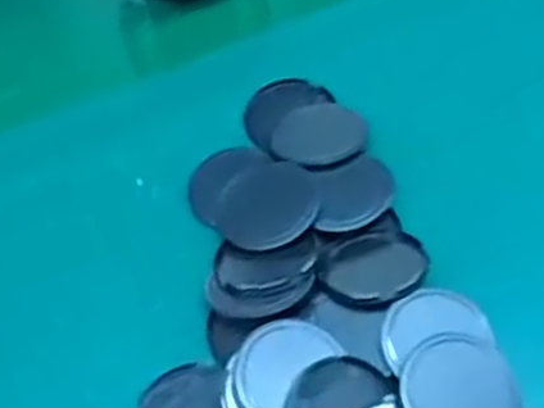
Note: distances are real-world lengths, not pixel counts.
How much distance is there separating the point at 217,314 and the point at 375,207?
0.306ft

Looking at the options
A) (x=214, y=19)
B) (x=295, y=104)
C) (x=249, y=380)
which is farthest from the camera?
(x=214, y=19)

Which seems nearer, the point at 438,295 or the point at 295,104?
the point at 438,295

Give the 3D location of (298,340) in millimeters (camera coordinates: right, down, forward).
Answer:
(11, 59, 423)

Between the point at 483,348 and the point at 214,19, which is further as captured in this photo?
the point at 214,19

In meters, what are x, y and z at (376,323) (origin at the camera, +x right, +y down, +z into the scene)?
(0.046, 0.053, 0.436)

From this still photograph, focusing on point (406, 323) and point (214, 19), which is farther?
point (214, 19)

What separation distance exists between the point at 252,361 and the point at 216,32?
1.047 feet

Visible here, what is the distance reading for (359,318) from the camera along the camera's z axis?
440mm

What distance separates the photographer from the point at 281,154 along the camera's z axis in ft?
1.657

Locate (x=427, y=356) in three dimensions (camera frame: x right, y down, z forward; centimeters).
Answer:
(6.6, 6.5, 41.9)

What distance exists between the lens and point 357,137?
0.507 metres

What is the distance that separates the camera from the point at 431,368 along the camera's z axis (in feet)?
1.367

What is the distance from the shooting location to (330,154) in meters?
0.501

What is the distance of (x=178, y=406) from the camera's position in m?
0.432

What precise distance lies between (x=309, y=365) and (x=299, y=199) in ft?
0.321

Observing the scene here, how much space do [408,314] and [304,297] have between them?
0.049m

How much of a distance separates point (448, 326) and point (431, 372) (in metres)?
0.022

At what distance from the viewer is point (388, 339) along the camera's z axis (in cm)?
42.7

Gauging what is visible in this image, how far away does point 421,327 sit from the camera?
0.425 metres

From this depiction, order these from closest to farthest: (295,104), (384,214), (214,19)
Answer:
(384,214) → (295,104) → (214,19)

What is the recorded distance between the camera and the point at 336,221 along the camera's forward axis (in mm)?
473

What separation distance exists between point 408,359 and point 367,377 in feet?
0.063
